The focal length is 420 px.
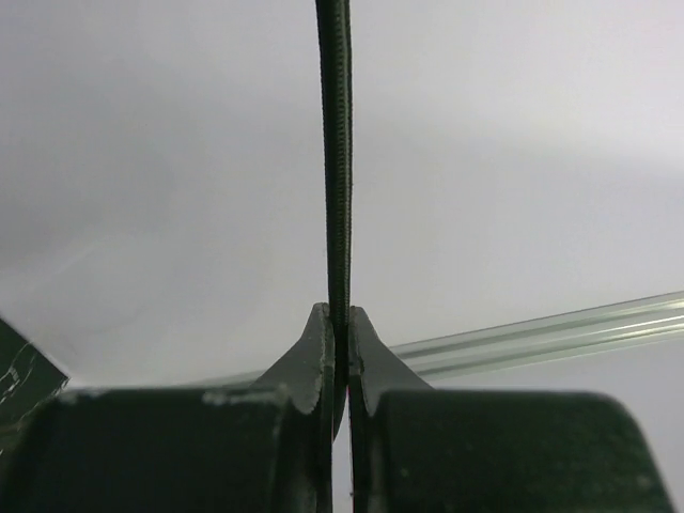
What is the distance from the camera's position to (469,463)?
0.030 meters

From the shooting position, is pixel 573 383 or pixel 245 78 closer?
pixel 245 78

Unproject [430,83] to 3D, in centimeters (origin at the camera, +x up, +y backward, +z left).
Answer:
(11.5, -27.2, -5.5)

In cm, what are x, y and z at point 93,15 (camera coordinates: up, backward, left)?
(14.7, -24.8, 15.1)

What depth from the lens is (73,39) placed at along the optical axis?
25.6cm

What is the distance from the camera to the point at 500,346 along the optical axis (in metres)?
0.407

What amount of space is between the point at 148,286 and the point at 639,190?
43.0 cm

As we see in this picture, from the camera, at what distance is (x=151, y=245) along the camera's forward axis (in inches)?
14.18

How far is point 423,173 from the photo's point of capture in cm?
31.2

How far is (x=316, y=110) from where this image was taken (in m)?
0.283

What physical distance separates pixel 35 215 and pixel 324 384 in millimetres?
368

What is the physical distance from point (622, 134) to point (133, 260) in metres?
0.406

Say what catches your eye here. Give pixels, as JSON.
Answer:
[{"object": "black cable", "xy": [333, 160]}]

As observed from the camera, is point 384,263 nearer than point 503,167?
No

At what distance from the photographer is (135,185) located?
0.323 metres

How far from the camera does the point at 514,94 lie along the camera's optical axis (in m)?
0.278

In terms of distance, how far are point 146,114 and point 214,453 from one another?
30.8 centimetres
